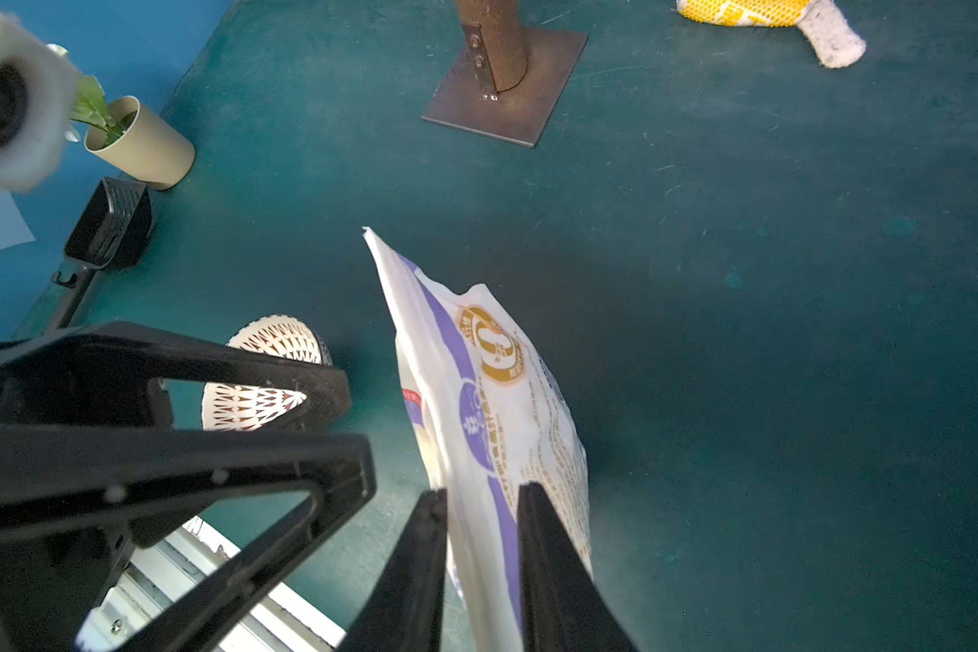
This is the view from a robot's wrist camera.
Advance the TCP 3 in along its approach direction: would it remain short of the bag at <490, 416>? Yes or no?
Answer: no
